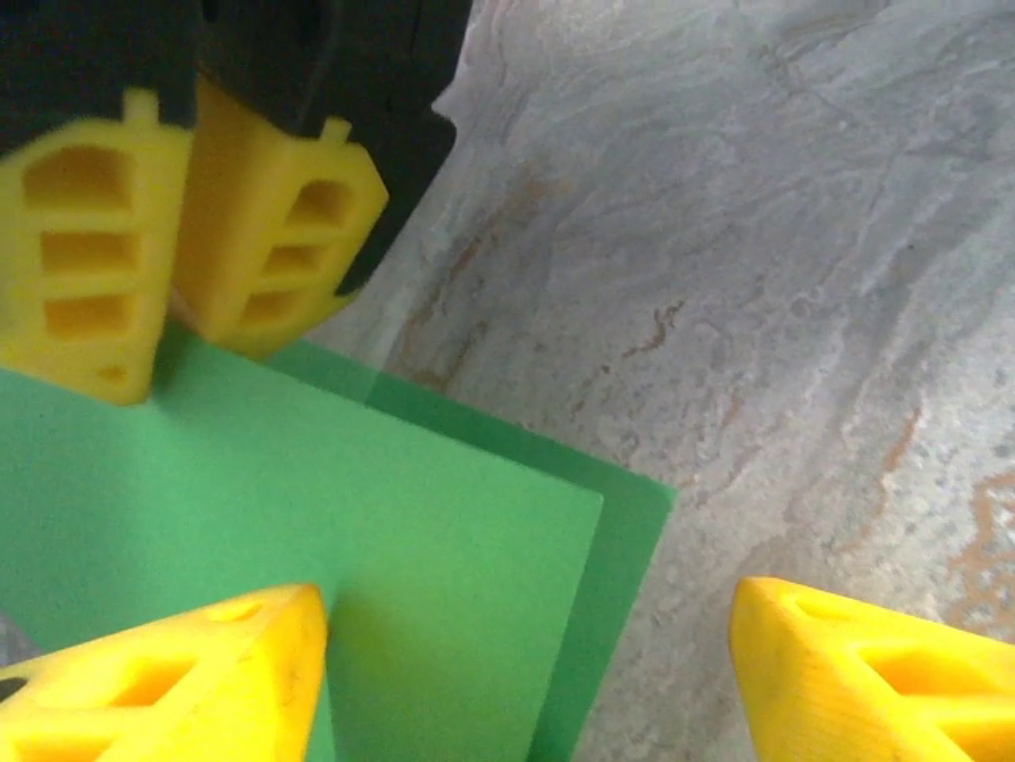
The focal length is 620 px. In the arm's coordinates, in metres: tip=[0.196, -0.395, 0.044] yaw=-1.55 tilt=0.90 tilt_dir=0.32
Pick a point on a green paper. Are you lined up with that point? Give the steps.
Green paper: at (636, 504)
Where the gripper would land if lowered straight down: (524, 616)
Offset right in the picture ≈ 0.013 m
Offset up in the picture ≈ 0.021 m
Picture right, in the arm's axes = (cos(yaw), sin(yaw)) = (cos(-1.55), sin(-1.55)) = (0.021, -1.000)
Picture up, in the arm's axes = (-sin(yaw), cos(yaw)) = (1.000, 0.021)
Move = offset right × picture right + offset up × picture up = 0.013 × (0.021, -1.000) + 0.021 × (1.000, 0.021) = (0.021, -0.013) m
Goal = tip + move = (0.196, -0.395) + (0.021, -0.013) = (0.217, -0.408) m
Length of the move = √(0.021² + (-0.013)²) = 0.025 m
Lined up (within 0.02 m)? 0.025 ≥ 0.02, so no
